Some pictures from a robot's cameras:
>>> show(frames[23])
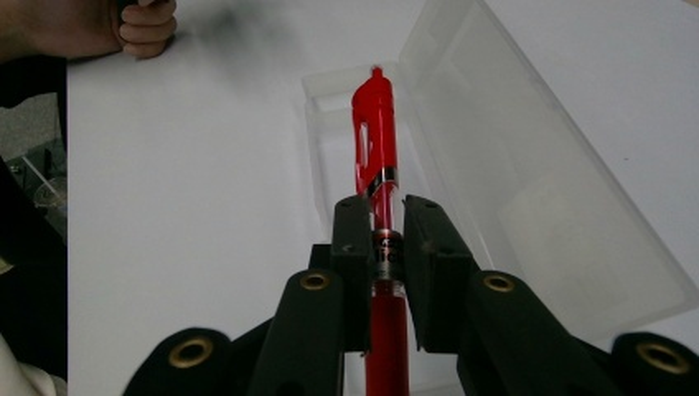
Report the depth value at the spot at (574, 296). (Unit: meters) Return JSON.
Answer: {"answer_m": 0.126}
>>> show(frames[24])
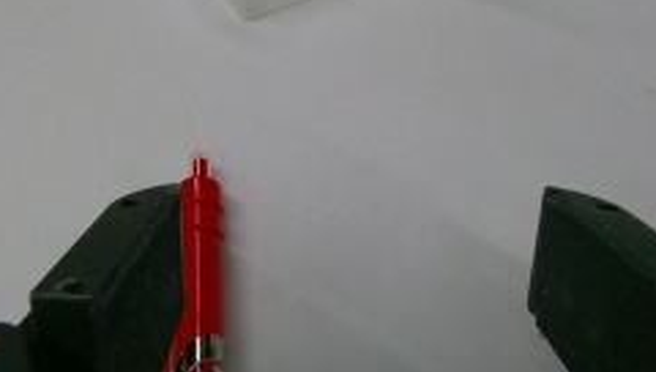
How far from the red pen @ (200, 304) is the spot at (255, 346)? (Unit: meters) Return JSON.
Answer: {"answer_m": 0.016}
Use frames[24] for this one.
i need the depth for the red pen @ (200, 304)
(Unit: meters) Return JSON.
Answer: {"answer_m": 0.132}
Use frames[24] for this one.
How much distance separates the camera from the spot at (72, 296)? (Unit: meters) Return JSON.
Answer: {"answer_m": 0.066}
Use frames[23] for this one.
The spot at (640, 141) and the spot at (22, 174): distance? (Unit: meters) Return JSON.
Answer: {"answer_m": 1.574}
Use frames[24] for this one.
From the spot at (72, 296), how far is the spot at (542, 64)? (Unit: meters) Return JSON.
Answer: {"answer_m": 0.160}
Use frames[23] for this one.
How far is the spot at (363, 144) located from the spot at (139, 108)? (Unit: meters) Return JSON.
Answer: {"answer_m": 0.244}
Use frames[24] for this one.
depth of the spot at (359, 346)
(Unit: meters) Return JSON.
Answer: {"answer_m": 0.135}
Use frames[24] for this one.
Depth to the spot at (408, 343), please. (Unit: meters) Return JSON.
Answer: {"answer_m": 0.135}
